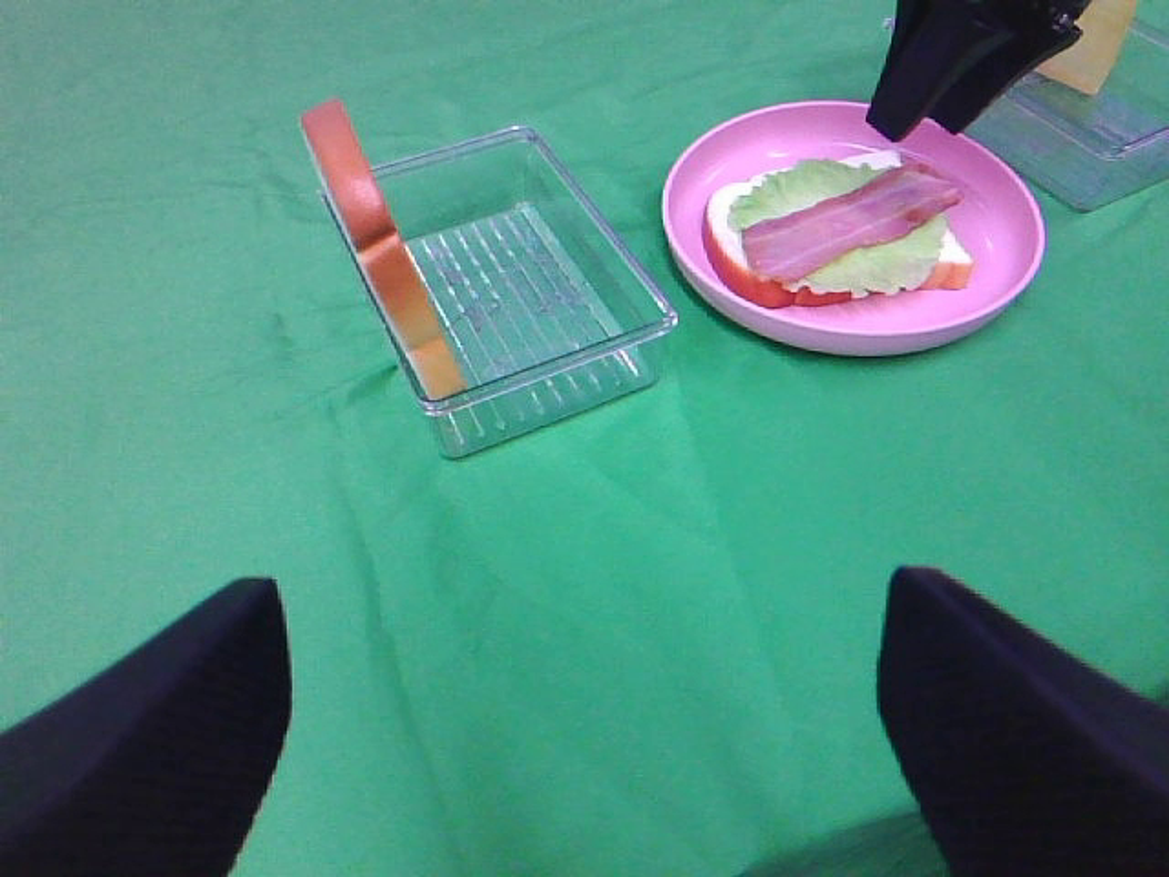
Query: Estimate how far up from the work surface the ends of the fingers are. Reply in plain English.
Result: To bring its tips level with the work surface, the hand must descend 24.4 centimetres.
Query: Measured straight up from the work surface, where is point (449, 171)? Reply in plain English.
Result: Point (449, 171) is 3.3 centimetres above the work surface.
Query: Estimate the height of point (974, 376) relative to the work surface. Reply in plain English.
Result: Relative to the work surface, the height of point (974, 376) is 0.0 centimetres.
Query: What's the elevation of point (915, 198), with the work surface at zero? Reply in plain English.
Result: Measured up from the work surface, point (915, 198) is at 3.9 centimetres.
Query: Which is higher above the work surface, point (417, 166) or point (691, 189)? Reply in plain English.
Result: Of point (417, 166) and point (691, 189), point (417, 166) is higher.
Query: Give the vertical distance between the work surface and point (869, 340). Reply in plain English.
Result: Measured up from the work surface, point (869, 340) is at 2.2 centimetres.
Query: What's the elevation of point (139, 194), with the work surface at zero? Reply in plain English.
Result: Measured up from the work surface, point (139, 194) is at 0.0 centimetres.
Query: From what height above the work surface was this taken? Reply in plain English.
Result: The lens's height over the work surface is 35.7 centimetres.
